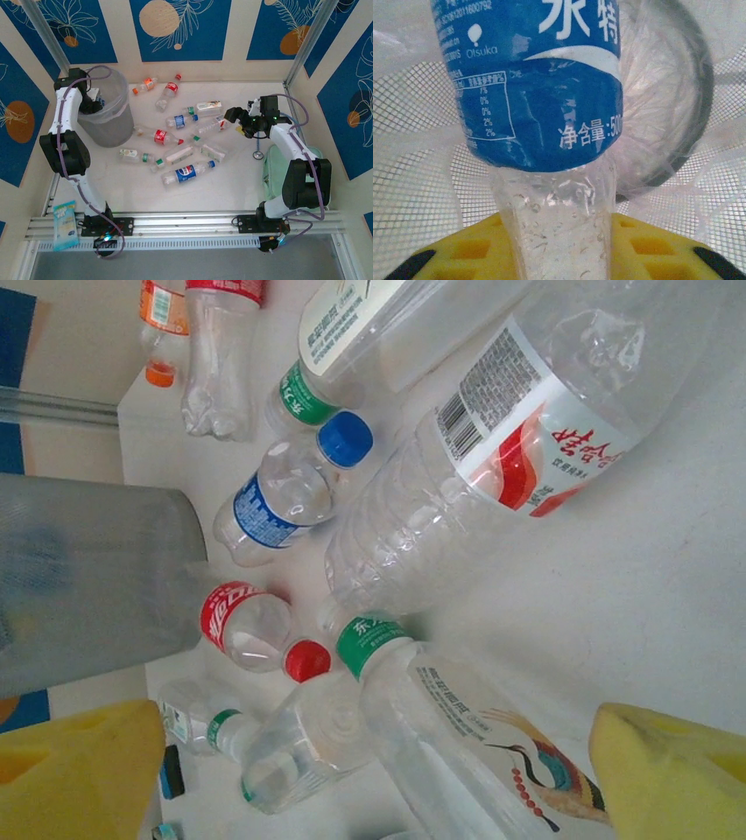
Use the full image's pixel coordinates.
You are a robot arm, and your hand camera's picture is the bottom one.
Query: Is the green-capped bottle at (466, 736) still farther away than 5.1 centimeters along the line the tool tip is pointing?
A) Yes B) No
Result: A
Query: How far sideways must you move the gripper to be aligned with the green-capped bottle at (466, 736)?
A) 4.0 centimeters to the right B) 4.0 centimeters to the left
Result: A
